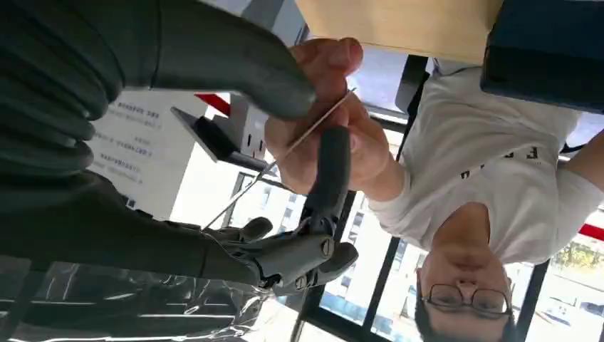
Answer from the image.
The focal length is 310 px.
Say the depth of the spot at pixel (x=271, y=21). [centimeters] 117.4 cm
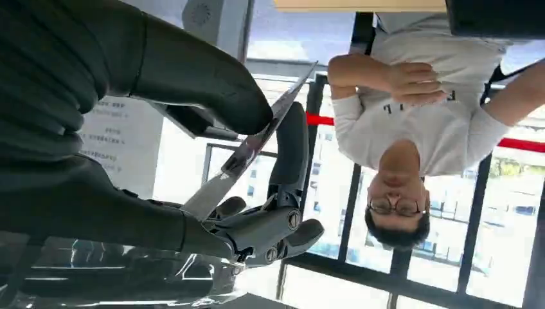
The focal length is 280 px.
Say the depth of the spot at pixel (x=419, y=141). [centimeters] 77.0 cm
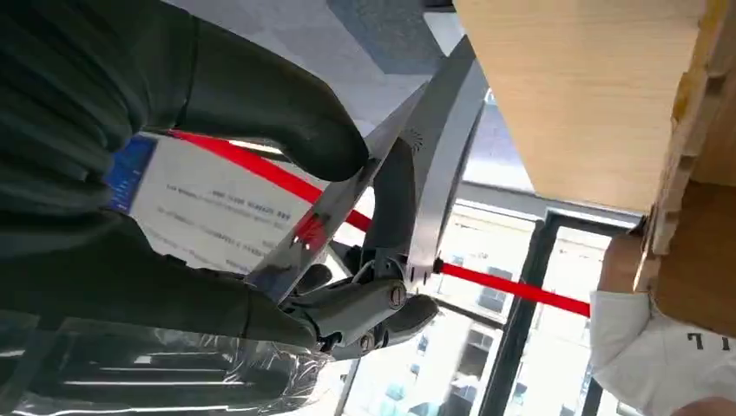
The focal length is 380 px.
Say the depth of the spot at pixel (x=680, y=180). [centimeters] 11.5 cm
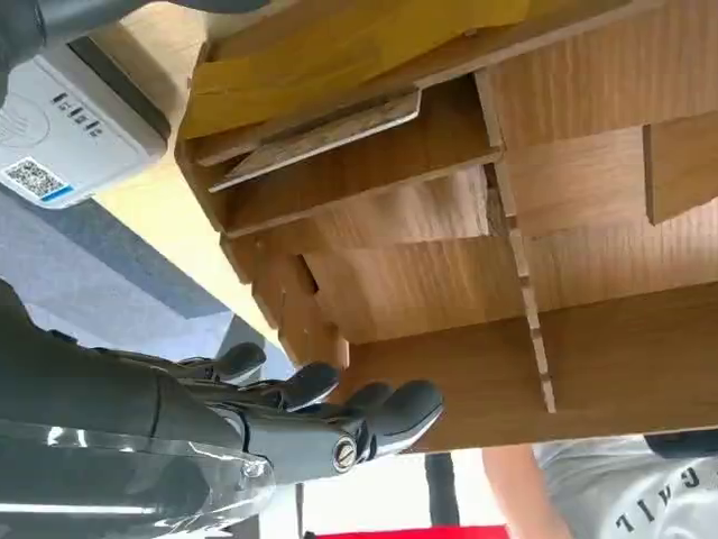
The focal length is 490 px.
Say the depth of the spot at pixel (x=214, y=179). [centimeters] 18.1 cm
